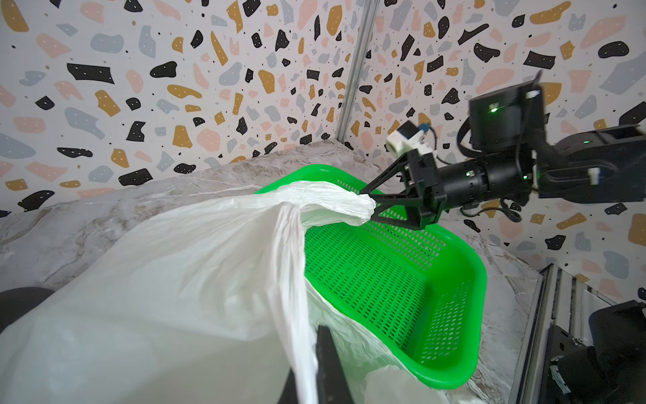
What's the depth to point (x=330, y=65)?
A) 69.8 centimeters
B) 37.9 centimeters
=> A)
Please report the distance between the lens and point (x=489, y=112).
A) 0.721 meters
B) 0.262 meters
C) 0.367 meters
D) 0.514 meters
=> B)
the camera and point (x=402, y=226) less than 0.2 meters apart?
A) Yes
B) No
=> B)
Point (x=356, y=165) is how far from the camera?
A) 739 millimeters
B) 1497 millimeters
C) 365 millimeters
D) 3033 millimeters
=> A)
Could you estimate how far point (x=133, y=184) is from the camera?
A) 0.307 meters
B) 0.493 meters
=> B)
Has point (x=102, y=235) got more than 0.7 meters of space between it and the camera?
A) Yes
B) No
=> B)
